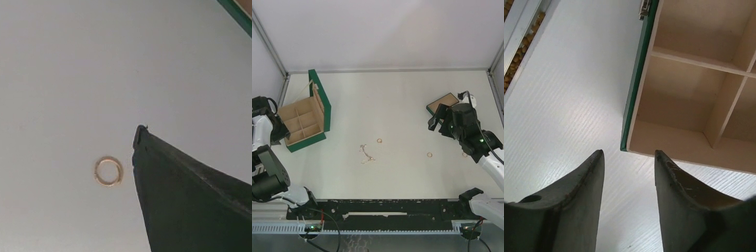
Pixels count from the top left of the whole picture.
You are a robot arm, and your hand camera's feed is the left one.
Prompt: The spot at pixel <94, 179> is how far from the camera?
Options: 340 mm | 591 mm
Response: 340 mm

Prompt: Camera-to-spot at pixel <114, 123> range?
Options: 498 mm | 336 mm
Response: 336 mm

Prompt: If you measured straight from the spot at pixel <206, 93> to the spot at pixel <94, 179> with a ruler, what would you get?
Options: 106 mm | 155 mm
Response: 106 mm

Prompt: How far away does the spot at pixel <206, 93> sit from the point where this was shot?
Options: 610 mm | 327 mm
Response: 327 mm

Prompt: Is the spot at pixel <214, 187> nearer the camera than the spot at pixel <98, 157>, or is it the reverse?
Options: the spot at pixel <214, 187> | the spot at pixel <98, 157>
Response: the spot at pixel <214, 187>

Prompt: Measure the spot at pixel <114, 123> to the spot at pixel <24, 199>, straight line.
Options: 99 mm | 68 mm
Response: 99 mm

